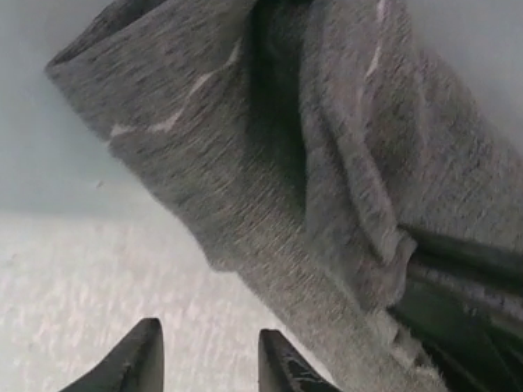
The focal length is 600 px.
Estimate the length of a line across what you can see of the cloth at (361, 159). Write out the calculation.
Actual span ~ 8.4 cm
Edge pixels: (236, 271), (455, 77)
Span in pixels = sqrt((455 - 236)**2 + (271 - 77)**2) = 293 px
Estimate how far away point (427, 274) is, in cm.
13.2
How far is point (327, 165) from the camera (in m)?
0.121
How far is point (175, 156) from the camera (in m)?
0.143
